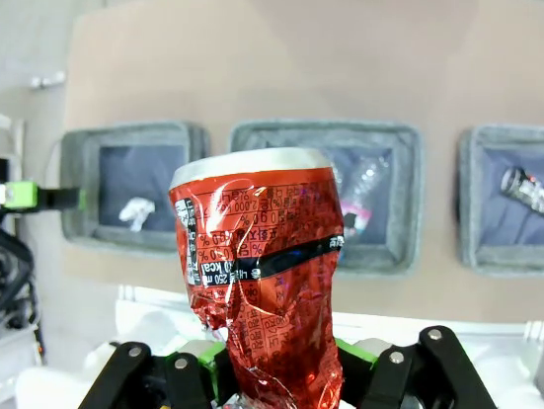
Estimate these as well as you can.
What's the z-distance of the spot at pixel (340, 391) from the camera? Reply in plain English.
105 mm or so.
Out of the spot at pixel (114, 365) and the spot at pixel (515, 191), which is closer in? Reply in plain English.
That would be the spot at pixel (114, 365).
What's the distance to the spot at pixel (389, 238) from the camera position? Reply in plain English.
Depth: 556 mm.
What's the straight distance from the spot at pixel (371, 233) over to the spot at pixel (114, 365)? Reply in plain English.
Close to 513 mm.
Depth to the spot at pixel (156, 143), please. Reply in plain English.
Depth: 642 mm.
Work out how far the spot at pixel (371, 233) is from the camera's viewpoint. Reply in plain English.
Maybe 566 mm.
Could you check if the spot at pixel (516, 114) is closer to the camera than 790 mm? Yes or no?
yes
